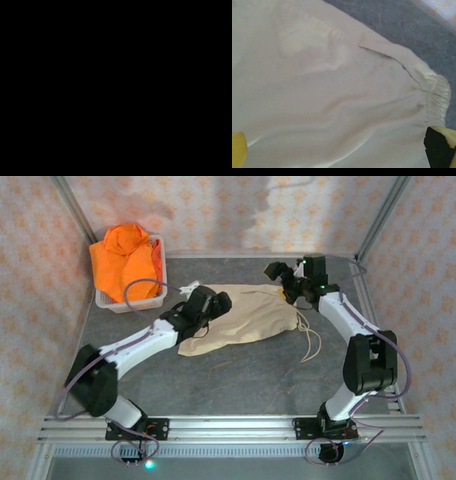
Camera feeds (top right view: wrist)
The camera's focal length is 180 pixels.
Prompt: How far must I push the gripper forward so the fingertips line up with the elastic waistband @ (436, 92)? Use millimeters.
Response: Approximately 216 mm.

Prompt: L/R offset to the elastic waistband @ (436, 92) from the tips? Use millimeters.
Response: 188 mm to the right.

